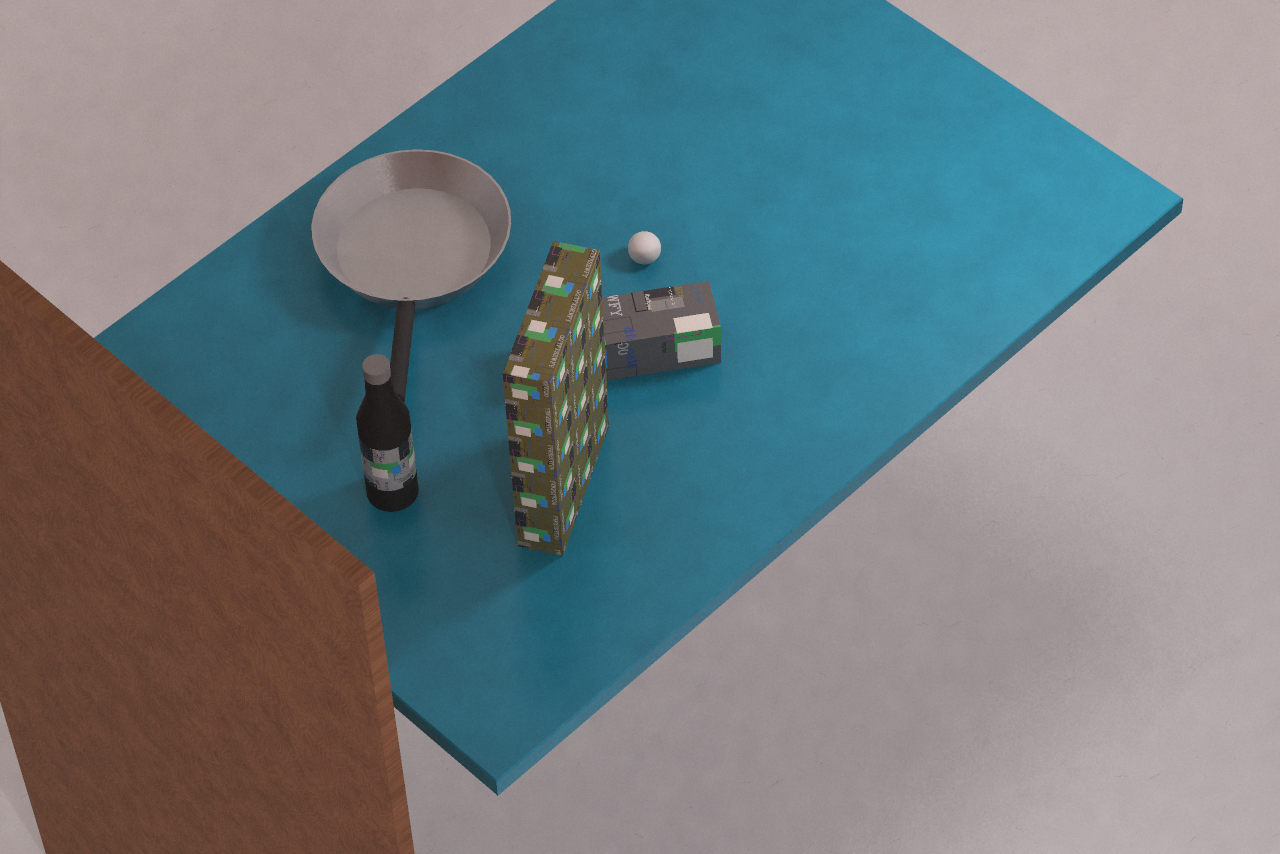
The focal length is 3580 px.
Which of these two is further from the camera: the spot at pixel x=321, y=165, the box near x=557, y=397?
the spot at pixel x=321, y=165

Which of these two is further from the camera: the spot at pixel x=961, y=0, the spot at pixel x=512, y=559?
the spot at pixel x=961, y=0

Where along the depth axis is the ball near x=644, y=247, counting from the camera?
14.0 feet

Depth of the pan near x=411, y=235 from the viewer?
14.2 feet

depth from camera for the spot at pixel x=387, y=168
14.3 feet

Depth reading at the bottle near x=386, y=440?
13.0 feet

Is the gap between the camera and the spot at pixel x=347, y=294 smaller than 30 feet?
yes

